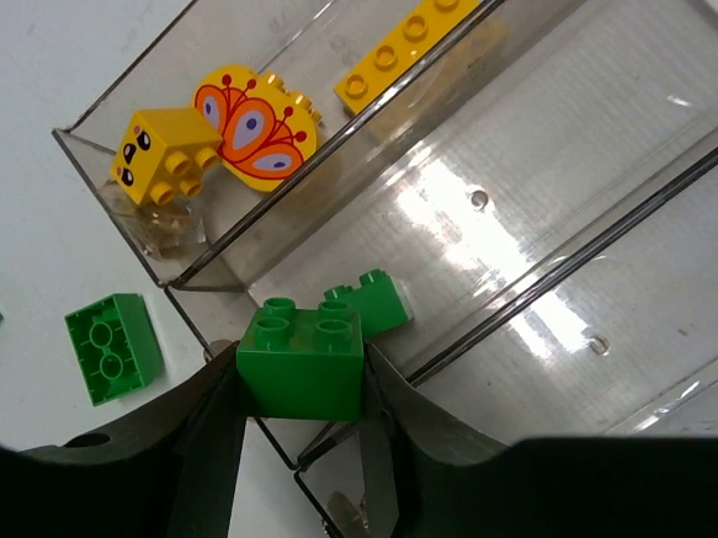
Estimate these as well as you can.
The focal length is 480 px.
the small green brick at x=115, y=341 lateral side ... left
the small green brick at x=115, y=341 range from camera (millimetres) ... 234
